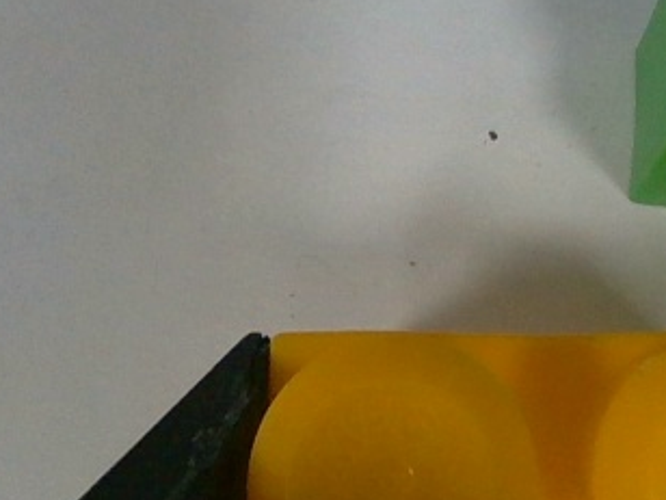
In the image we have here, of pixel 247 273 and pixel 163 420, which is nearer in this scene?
pixel 163 420

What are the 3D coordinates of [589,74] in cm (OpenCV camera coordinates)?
(4.7, -3.2, 15.4)

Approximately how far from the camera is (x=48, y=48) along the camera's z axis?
0.171m

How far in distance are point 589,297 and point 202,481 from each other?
8.6cm

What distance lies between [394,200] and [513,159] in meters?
0.022

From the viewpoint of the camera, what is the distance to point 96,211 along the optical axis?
160mm

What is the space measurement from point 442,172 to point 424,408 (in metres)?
0.082

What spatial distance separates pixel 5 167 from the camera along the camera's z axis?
165 millimetres

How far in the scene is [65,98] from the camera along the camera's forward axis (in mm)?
167

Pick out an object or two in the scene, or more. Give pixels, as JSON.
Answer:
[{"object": "yellow block", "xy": [543, 492]}]

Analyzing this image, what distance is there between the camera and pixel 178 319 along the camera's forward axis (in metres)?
0.153

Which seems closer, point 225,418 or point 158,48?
point 225,418

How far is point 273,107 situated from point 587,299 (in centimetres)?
6.6

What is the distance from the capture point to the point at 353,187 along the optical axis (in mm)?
154

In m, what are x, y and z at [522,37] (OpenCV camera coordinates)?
(0.035, -0.040, 0.158)

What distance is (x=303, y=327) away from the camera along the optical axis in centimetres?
14.9

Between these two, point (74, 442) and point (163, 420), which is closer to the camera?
point (163, 420)

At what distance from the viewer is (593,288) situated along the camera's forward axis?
0.143 meters
